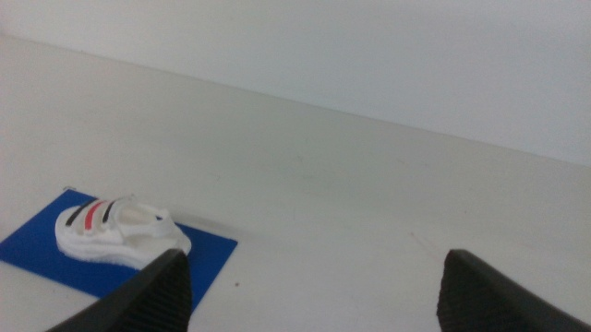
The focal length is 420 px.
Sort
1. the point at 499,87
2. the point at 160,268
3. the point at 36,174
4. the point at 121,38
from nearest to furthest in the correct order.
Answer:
the point at 160,268, the point at 36,174, the point at 499,87, the point at 121,38

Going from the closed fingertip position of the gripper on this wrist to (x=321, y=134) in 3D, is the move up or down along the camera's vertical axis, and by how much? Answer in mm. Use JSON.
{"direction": "up", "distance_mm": 78}

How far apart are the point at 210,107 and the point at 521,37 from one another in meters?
0.418

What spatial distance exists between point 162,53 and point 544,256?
1.938ft

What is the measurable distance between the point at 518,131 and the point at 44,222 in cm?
57.8

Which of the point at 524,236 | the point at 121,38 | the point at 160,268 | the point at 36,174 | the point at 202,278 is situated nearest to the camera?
the point at 160,268

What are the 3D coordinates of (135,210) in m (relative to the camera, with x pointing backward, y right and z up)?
(-0.353, -0.130, -0.036)

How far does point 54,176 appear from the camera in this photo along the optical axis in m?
0.470

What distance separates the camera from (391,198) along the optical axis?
0.459 m

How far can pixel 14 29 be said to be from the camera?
0.760 m

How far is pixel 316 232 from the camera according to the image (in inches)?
16.13

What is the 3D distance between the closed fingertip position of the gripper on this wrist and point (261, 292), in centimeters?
24.2

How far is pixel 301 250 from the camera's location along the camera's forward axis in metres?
0.390

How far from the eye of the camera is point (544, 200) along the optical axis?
18.42 inches

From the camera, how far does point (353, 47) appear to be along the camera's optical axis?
1.881 ft

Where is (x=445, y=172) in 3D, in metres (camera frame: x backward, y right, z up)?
(-0.506, 0.189, -0.006)

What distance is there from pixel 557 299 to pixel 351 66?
37.3cm

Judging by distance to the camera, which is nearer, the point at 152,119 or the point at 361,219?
the point at 361,219

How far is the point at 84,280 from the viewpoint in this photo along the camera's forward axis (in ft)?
1.147

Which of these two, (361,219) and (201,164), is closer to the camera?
(361,219)

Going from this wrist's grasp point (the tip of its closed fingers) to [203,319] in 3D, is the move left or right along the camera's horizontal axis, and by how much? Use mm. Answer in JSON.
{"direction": "left", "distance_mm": 74}

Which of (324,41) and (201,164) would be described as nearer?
(201,164)

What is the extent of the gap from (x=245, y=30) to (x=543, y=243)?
0.462 m

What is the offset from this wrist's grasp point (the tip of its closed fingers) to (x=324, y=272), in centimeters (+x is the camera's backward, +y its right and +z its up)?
(-25.0, 2.4, -6.0)

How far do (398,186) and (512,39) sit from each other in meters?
0.233

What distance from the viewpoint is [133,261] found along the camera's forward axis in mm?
350

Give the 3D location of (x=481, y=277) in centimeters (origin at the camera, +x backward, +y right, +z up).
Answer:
(-9.6, 4.4, -2.5)
